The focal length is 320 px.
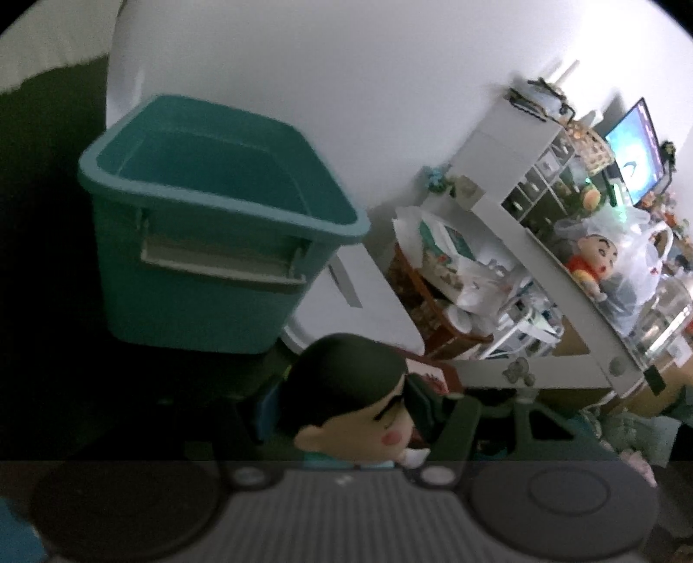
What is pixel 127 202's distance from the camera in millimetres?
121

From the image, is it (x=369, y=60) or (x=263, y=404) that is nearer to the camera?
(x=263, y=404)

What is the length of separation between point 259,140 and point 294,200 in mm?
131

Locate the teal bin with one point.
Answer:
(217,243)

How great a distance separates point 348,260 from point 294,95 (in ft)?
0.863

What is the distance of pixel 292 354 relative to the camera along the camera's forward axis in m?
0.301

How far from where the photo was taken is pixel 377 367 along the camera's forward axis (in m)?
0.130

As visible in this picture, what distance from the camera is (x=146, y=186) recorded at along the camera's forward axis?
125 mm

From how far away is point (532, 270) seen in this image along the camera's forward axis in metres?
0.375

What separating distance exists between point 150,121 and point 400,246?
0.414m

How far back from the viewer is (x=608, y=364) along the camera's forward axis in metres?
0.264

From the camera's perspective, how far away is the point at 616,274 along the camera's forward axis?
35.9 cm

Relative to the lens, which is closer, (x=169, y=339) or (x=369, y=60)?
(x=169, y=339)

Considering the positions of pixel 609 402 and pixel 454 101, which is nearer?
pixel 454 101

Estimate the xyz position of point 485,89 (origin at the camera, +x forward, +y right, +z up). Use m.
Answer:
(0.442, 0.256, 0.389)

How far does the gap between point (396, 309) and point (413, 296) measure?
2.97 inches

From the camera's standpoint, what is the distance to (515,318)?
2.321 feet

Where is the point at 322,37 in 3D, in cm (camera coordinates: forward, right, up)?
(33.3, -3.2, 37.5)
